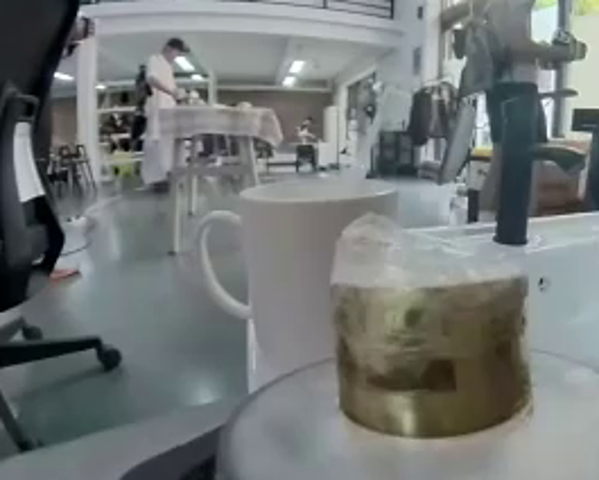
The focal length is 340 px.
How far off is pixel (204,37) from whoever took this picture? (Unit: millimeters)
5231
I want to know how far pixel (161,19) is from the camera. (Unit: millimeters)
4812
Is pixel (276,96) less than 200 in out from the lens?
nope
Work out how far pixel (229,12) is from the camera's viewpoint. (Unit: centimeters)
483.7
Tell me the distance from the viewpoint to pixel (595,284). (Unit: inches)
12.8
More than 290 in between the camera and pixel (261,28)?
nope
